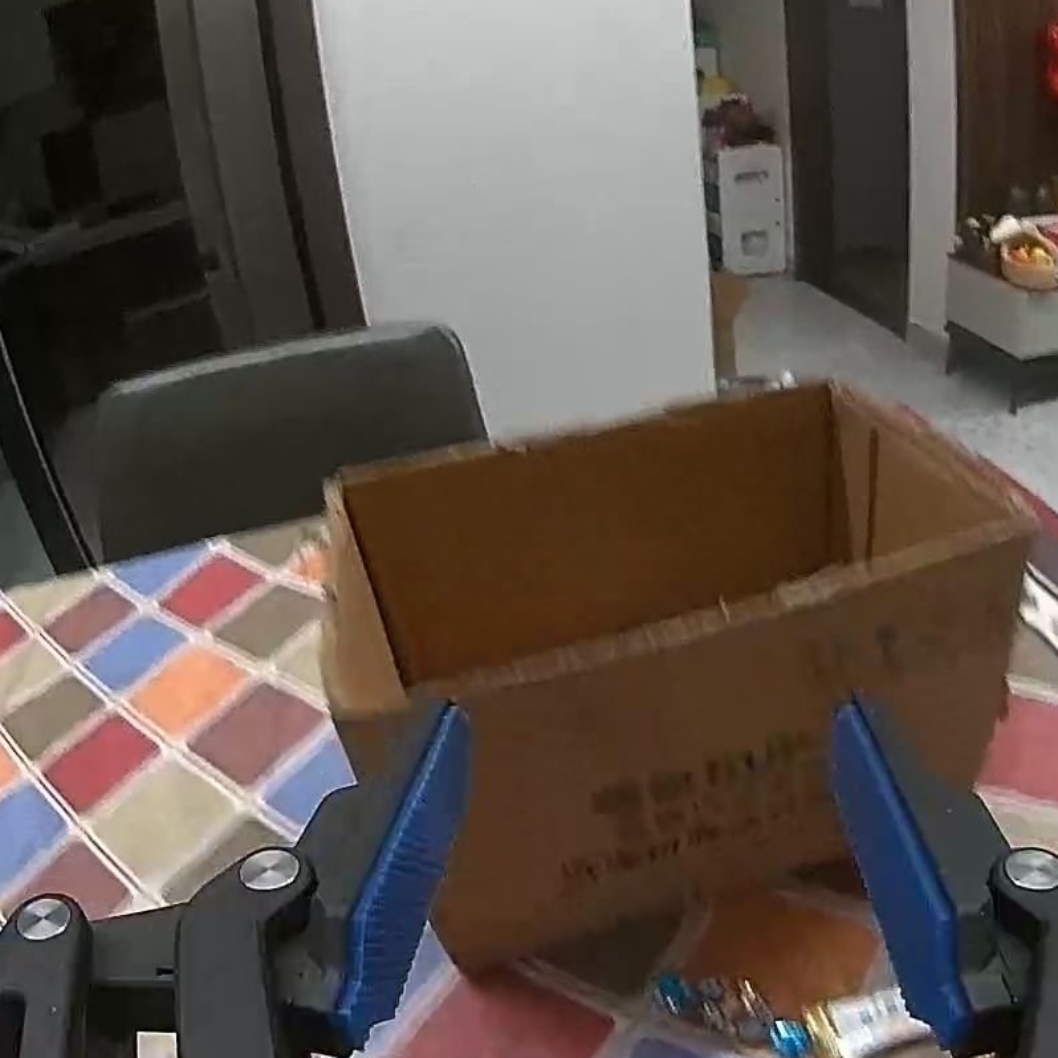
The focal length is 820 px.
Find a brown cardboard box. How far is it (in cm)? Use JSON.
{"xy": [611, 577], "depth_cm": 37.6}
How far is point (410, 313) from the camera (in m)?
1.273
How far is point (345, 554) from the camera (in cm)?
28.5
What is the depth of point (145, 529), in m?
0.623
